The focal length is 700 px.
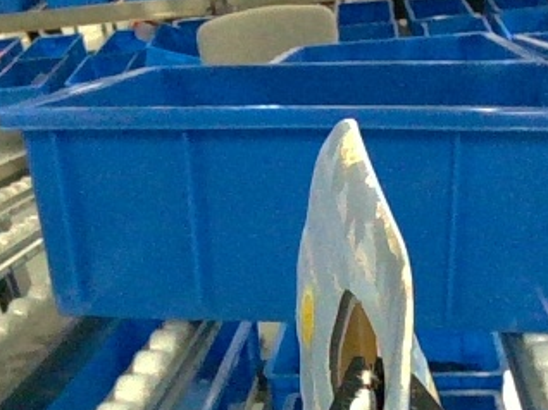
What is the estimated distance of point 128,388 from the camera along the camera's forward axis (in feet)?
1.646

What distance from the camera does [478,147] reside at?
1.533 ft

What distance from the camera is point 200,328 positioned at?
1.994ft

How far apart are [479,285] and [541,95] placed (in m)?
0.317

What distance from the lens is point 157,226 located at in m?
0.556

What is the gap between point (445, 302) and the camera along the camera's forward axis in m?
0.507

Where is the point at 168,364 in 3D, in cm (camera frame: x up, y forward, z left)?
(-12.6, 54.9, 8.2)

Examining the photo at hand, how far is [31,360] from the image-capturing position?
542 mm

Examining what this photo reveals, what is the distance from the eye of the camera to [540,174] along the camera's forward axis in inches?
18.40

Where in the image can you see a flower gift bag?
[345,212]

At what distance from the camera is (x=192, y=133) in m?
0.517

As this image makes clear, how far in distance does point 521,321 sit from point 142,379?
28.3 centimetres

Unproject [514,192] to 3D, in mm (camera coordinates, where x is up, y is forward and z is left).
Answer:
(9, 474, -167)

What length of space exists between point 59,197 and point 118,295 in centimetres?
9.2
